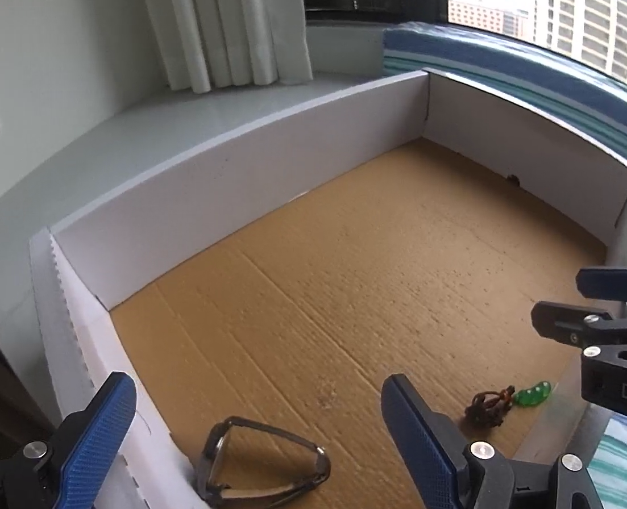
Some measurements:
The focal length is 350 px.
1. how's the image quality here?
Decent light, slightly soft
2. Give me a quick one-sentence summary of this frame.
Black and blue gripper fingers are over a shallow white-walled box with a brown cardboard base, holding a dark angular frame and a small green item with a dark reddish-brown bundle, near a window.
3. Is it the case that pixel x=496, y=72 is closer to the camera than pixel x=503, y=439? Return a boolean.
false
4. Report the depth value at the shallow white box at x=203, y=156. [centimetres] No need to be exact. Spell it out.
twenty-four centimetres
